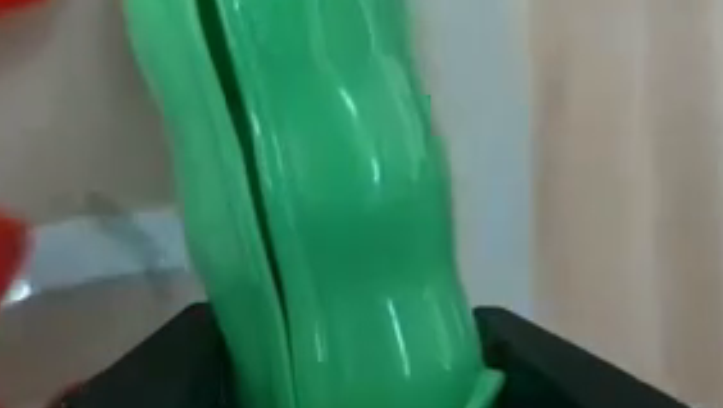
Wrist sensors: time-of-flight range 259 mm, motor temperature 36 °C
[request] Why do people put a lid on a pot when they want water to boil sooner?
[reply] The lid traps heat and steam, so the water warms up faster.
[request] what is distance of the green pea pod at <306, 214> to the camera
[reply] Maybe 3.6 in.
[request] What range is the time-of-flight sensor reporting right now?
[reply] The time-of-flight sensor is reporting 259 mm.
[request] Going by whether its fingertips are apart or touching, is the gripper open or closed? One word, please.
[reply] Open
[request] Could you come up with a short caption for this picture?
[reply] Glossy green pod up close
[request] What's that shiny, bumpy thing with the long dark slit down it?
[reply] It looks like a green plastic toy pea pod.
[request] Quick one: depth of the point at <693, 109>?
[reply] About 11.7 in from the camera.
